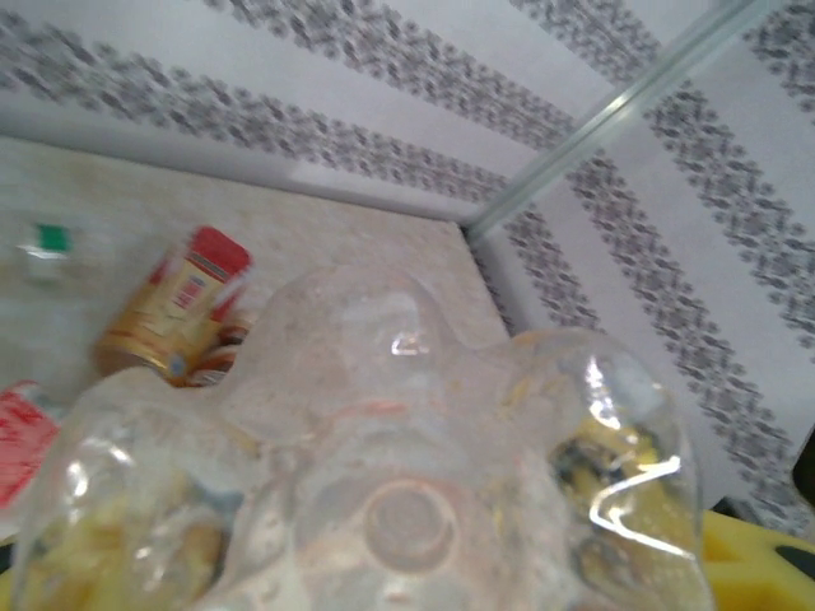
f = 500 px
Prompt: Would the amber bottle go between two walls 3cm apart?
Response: no

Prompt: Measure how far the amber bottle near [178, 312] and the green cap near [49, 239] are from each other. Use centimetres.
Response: 10.1cm

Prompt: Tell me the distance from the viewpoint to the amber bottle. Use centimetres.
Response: 36.5cm

